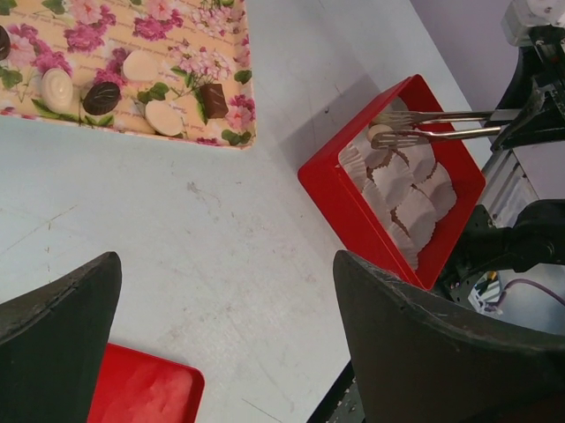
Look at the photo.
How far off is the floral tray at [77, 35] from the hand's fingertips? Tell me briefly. About 12.2 inches straight-line.
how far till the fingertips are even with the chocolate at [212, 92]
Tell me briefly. 10.8 inches more.
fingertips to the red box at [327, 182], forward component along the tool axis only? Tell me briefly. Roughly 8.6 inches ahead of the tips.
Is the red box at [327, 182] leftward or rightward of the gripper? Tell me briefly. My answer: right.
